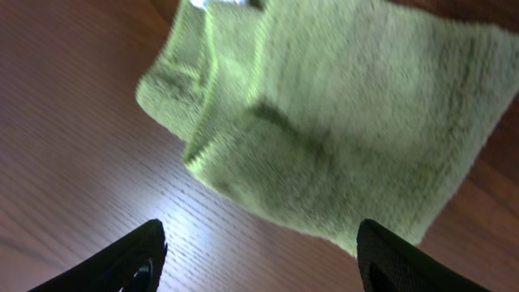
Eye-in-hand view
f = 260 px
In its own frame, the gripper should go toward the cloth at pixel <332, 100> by 0.036 meters to the right and 0.038 meters up.
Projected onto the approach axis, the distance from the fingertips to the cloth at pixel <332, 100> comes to 0.052 meters.
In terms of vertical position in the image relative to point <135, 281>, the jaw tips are further up.
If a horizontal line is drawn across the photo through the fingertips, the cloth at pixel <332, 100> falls above it.
